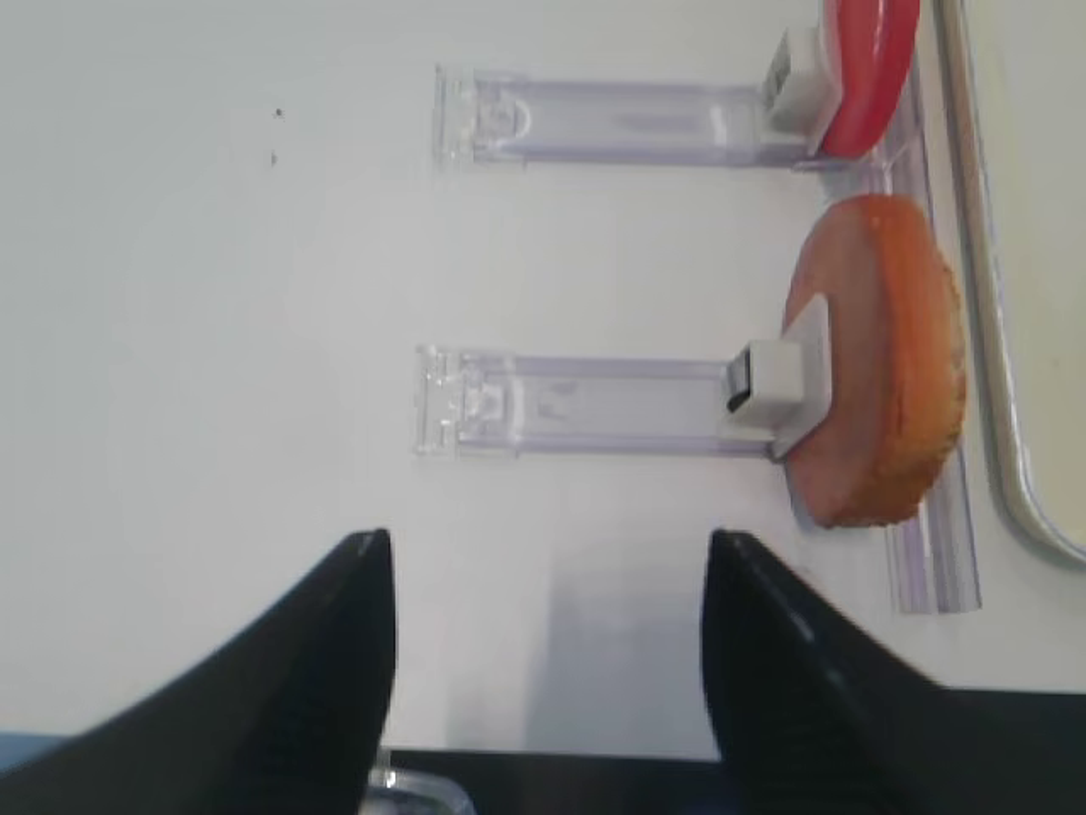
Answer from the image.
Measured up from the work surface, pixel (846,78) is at 4.7 centimetres.
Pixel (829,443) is 5.4 centimetres above the work surface.
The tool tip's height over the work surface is 16.0 centimetres.
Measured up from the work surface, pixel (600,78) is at 0.0 centimetres.
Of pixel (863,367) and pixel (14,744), pixel (863,367) is higher.
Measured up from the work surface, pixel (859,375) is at 7.5 centimetres.
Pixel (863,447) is 7.5 centimetres above the work surface.
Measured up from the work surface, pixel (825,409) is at 5.8 centimetres.
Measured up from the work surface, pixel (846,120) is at 4.0 centimetres.
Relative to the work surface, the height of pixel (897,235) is 9.2 centimetres.
